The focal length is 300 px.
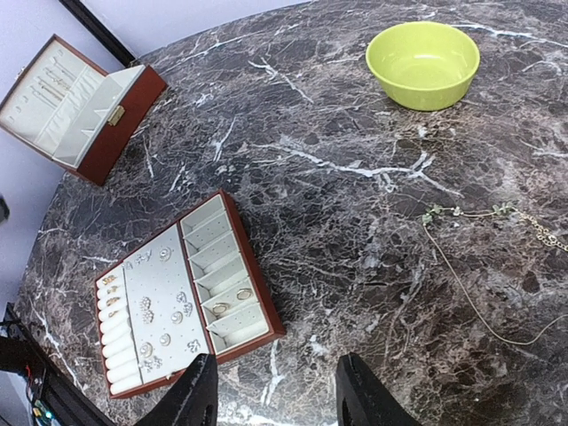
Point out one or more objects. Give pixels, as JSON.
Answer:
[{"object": "thin chain", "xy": [429, 216]}]

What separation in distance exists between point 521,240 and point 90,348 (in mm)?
486

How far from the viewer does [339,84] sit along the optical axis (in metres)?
0.33

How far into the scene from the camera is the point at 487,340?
17.0 centimetres

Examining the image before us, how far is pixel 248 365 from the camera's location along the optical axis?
0.782 feet

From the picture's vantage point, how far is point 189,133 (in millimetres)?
413

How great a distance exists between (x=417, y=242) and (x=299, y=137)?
16.9cm

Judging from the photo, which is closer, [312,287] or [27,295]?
[312,287]

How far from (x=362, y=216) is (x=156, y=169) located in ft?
0.98

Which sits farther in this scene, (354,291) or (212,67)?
(212,67)

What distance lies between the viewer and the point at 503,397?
0.15m

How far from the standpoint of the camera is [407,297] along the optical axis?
0.690 feet

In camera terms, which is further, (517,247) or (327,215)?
(327,215)

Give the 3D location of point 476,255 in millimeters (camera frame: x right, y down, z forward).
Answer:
(155, 32, 199)

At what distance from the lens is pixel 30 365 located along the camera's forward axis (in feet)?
1.16

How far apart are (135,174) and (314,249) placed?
0.32 metres

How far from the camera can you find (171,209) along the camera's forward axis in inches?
14.14

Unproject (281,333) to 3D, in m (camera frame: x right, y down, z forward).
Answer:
(0.005, 0.095, 0.229)
